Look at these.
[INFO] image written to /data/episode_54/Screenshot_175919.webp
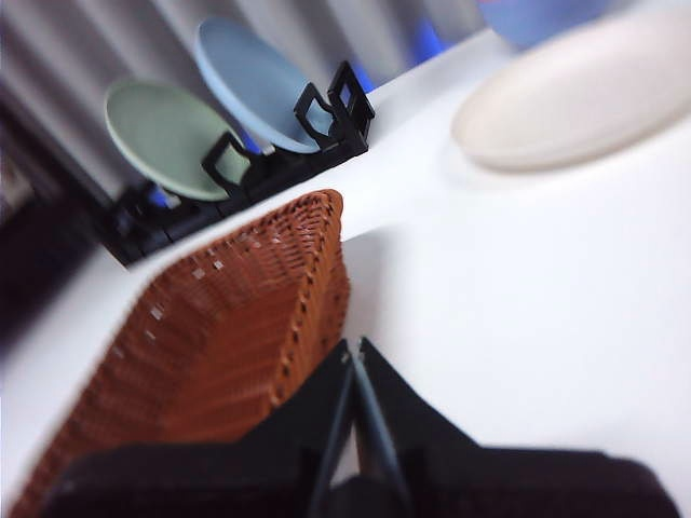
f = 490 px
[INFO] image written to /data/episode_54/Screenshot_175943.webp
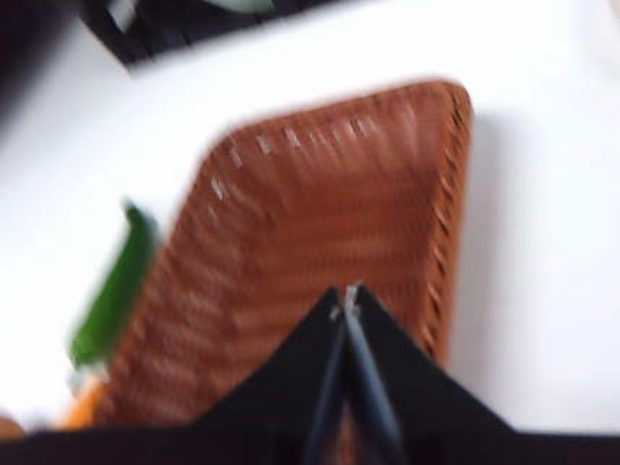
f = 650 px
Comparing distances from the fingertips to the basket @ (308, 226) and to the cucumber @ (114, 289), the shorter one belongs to the basket.
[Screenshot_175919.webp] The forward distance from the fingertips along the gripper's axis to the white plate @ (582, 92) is 313 mm.
